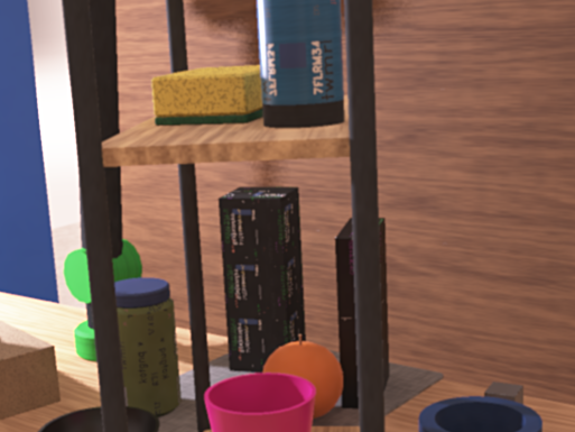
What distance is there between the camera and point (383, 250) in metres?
1.031

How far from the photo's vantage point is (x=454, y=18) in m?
1.331

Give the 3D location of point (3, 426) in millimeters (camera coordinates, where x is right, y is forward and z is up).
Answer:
(-289, 992, -215)

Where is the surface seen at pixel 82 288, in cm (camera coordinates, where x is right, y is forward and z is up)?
(-24.4, 116.5, -8.7)

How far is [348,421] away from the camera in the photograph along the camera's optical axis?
96.2 cm

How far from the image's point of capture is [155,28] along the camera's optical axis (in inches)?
64.97

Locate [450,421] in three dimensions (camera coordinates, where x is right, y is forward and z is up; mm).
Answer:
(144, 877, -182)

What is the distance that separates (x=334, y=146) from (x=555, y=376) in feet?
2.884

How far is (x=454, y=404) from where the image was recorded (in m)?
0.877

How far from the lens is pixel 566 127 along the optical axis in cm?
126.9

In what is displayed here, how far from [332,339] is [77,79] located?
1042mm

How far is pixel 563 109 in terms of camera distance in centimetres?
126.7

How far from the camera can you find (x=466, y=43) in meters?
1.327

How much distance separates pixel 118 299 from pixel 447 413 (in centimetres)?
33.4

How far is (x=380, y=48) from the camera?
140.6cm
